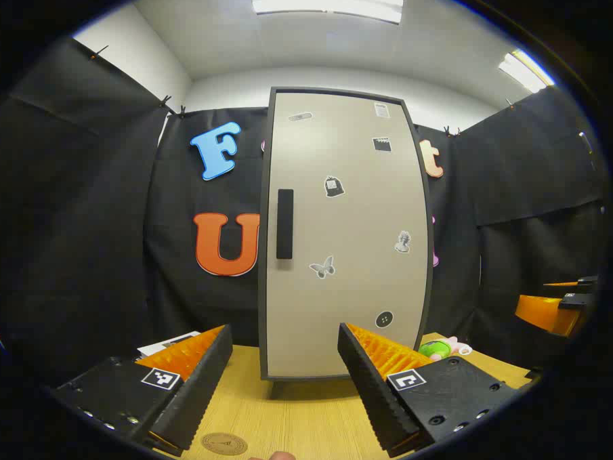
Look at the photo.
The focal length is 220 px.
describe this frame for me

A wrist-camera view shows two orange-padded gripper fingers over a wooden surface, facing a beige door-like panel with stickers, with black cloth and colorful letters behind it.

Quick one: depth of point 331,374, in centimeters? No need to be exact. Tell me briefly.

Point 331,374 is at a depth of 39 cm.

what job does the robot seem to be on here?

It looks like the gripper is being lined up to open or handle the cabinet-like box in front of it.

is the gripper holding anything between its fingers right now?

No, the gap between the fingers is empty.

